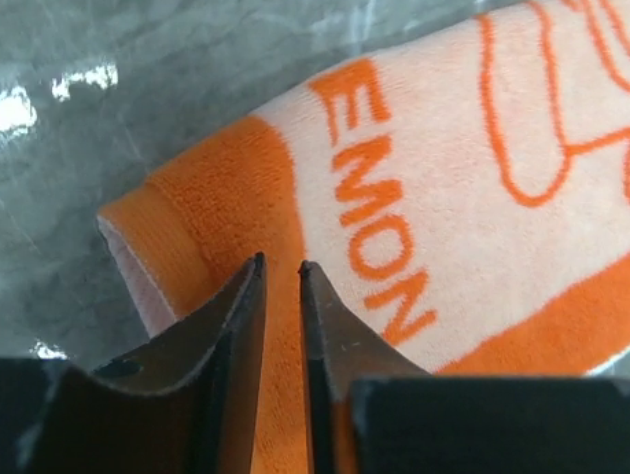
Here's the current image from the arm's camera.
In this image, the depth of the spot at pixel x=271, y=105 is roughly 172 mm.
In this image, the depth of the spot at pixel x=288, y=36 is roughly 183 mm.
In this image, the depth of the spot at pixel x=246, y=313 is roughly 107 mm.
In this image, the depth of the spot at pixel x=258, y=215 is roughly 174 mm.
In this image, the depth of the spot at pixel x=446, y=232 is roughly 211 mm.
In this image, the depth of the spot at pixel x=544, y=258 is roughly 236 mm.
